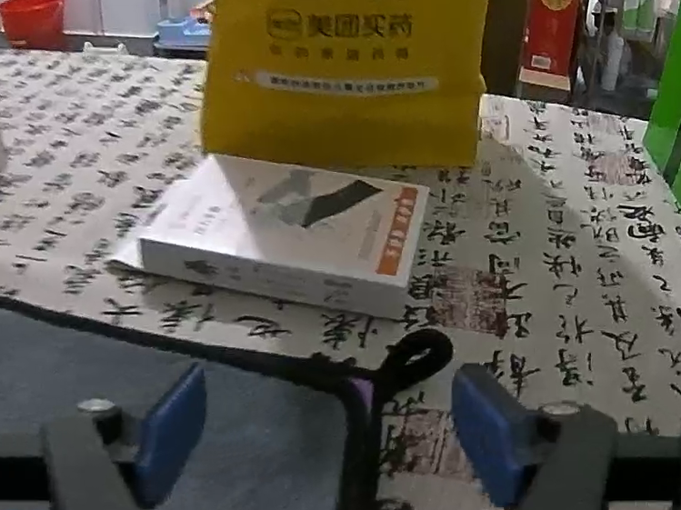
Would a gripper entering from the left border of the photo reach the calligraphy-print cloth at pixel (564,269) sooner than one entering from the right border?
No.
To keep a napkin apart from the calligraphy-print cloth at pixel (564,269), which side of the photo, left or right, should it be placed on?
Left.
